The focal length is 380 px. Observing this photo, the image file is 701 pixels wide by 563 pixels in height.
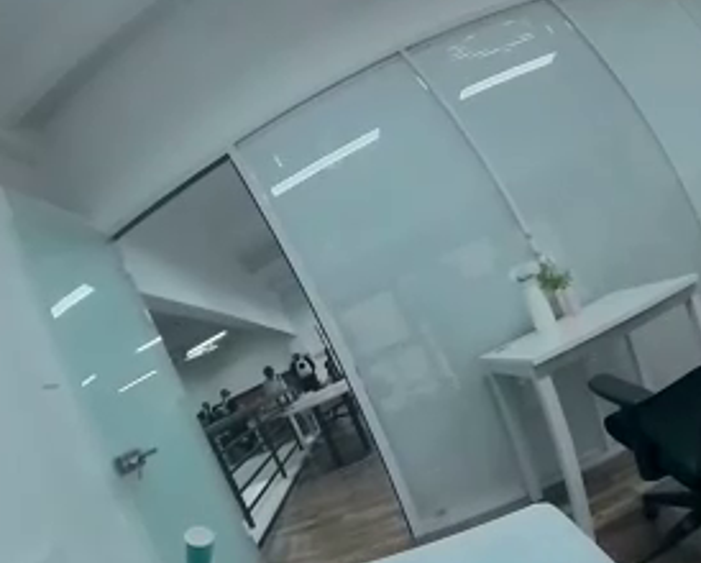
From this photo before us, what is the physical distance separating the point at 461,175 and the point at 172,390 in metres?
1.853

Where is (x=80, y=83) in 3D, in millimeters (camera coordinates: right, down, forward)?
(-1653, -1495, 2240)

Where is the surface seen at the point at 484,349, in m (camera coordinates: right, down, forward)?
(0.643, 0.293, 1.910)

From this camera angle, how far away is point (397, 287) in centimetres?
197.8

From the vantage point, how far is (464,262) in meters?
1.987

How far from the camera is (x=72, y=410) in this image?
1120 mm

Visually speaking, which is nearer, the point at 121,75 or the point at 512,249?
the point at 512,249

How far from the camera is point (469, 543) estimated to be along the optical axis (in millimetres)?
384

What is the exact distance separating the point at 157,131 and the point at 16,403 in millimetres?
1873

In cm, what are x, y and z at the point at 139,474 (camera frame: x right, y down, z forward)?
(-82.7, 76.2, 126.3)

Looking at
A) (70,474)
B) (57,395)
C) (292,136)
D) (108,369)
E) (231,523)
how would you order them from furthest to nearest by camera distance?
(292,136) → (231,523) → (108,369) → (57,395) → (70,474)

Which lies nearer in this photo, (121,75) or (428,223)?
(428,223)

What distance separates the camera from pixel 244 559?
162.7 centimetres

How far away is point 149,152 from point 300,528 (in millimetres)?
2700

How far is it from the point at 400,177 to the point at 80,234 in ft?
5.612

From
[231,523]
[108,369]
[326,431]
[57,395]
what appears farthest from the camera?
[326,431]

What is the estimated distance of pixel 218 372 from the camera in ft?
10.102

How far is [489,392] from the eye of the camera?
1870 mm

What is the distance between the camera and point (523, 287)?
173.8 centimetres

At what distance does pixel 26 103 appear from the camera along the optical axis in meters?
1.962

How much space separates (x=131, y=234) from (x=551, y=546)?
263.9 cm

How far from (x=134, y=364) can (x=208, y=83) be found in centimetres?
173.3

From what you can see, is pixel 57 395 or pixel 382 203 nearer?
pixel 57 395
